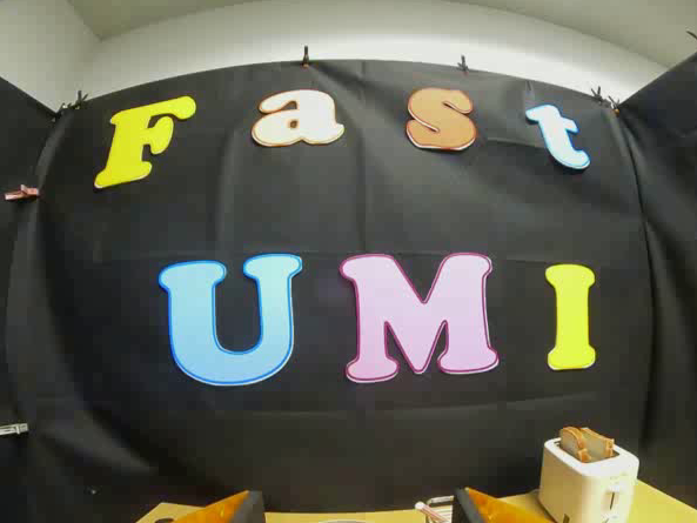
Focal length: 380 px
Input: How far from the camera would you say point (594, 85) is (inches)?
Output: 45.0
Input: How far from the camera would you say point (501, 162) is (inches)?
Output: 37.2
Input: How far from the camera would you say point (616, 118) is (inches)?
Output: 42.0
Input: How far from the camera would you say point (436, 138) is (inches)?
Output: 37.6
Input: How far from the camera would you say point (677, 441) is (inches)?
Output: 26.3
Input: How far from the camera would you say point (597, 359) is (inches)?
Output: 31.5
